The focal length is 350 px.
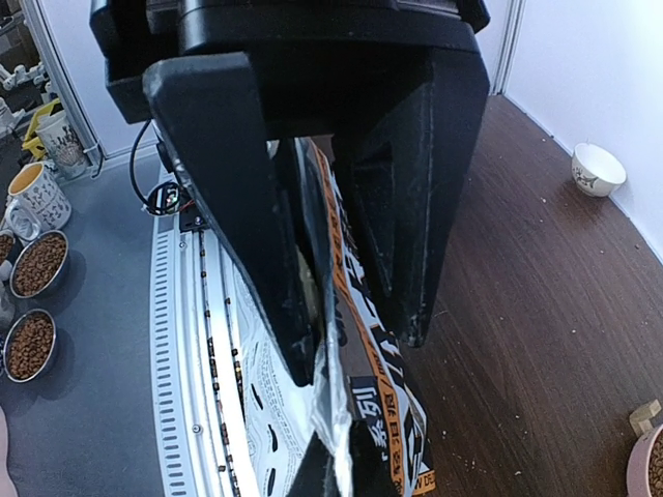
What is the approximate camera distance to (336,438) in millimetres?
72

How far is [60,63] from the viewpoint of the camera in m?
0.470

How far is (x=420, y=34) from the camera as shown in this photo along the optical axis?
0.067 meters

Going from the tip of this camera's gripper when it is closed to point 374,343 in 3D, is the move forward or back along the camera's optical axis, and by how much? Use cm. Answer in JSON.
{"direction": "forward", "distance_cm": 5.6}

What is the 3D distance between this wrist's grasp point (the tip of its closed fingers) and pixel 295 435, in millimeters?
68

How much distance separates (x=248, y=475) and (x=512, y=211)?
0.534 metres

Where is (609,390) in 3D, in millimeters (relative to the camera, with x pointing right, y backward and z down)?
(355, -335, 188)

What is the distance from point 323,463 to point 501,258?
1.552 ft

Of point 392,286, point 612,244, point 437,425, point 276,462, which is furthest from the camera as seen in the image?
point 612,244

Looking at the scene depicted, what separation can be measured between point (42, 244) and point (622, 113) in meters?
1.088

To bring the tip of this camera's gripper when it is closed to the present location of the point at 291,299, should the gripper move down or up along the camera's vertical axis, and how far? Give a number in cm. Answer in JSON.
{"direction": "up", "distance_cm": 4.3}

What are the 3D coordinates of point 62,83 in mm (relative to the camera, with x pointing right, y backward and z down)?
(-541, -494, -322)

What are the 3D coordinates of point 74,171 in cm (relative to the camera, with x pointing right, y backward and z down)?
(-58.6, -62.0, -16.8)

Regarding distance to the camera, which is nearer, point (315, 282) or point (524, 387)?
point (315, 282)

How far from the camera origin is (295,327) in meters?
0.078

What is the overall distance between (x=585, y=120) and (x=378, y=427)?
77.5cm

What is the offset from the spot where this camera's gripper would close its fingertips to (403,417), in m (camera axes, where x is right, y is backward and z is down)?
(0.027, -0.045, 0.019)

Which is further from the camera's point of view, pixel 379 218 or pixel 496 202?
pixel 496 202

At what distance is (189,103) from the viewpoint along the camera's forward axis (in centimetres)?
5.3

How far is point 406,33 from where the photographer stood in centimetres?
6.6

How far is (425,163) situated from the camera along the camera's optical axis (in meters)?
0.078

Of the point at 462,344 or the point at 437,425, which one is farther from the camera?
the point at 462,344

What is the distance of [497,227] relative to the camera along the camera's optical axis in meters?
0.509

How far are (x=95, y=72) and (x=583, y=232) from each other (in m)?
0.954

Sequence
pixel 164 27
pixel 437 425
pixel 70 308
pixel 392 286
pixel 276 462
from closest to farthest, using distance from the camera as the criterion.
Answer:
pixel 164 27 < pixel 392 286 < pixel 276 462 < pixel 437 425 < pixel 70 308

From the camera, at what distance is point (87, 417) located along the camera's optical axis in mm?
333

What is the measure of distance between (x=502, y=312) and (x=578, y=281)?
0.151 m
